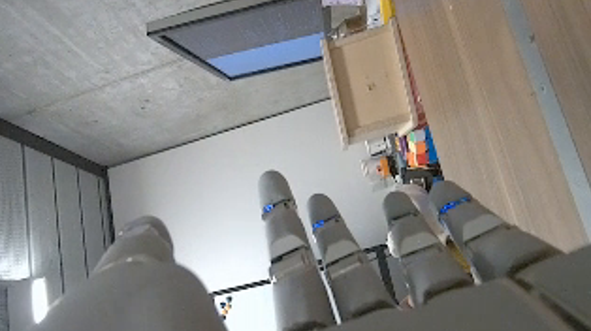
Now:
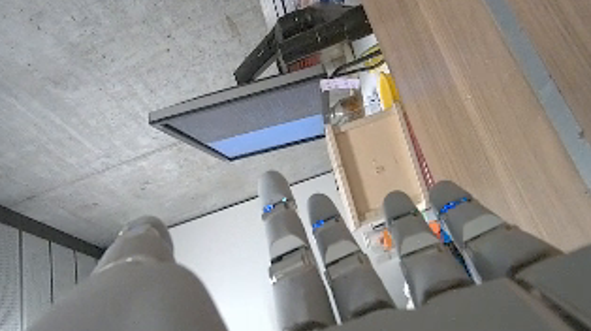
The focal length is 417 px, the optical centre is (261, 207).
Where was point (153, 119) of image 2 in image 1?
[151, 30]
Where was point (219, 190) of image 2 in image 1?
[220, 112]
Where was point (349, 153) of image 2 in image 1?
[342, 68]
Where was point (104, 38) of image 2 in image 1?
out of view
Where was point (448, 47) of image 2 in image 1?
out of view
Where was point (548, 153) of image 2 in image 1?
[508, 59]
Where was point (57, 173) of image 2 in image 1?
[56, 88]
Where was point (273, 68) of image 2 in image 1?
out of view
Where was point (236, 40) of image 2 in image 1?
out of view
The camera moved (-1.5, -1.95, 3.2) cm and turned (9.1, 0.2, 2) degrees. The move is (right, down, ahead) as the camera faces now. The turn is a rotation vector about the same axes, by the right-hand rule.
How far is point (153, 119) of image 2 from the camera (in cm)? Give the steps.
Same point in image 1: (151, 30)
Lens distortion: small, but non-square pixels can throw off triangulation
Estimated depth: about 84.5 cm
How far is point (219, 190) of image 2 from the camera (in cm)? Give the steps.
Same point in image 1: (220, 112)
Lens distortion: small, but non-square pixels can throw off triangulation
Estimated depth: about 233.6 cm
